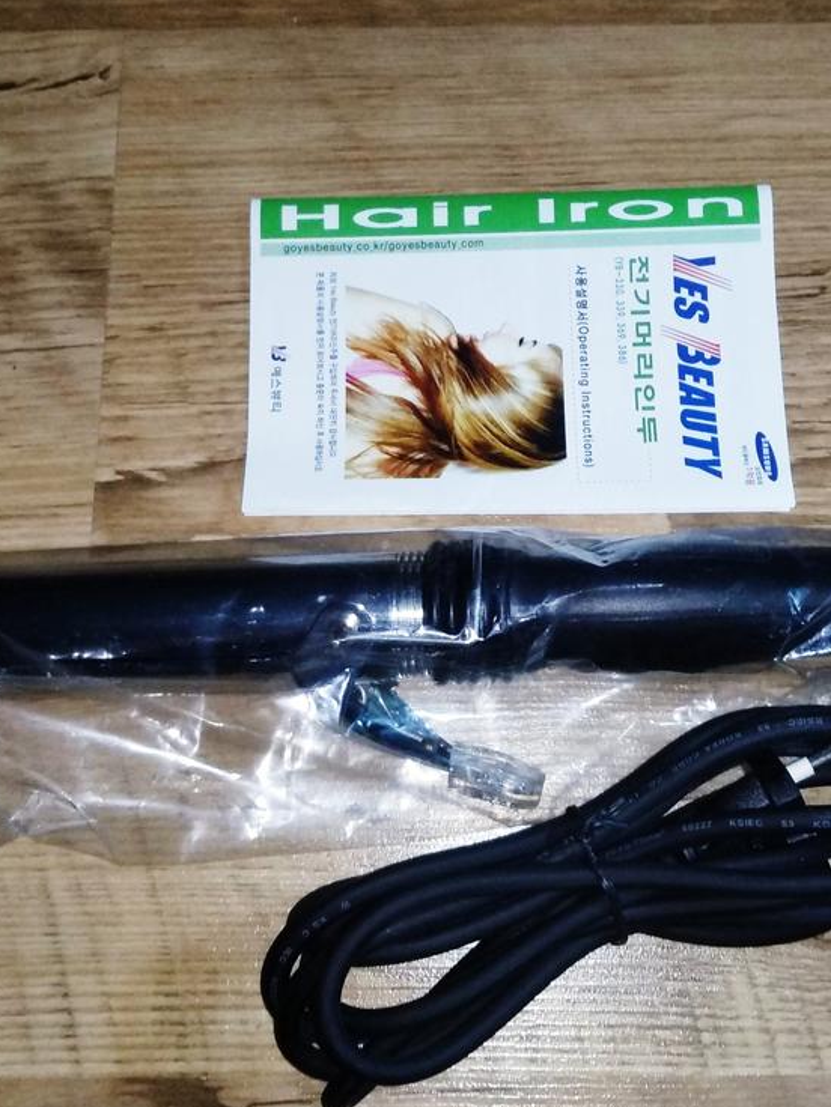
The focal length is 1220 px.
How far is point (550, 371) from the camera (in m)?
0.369
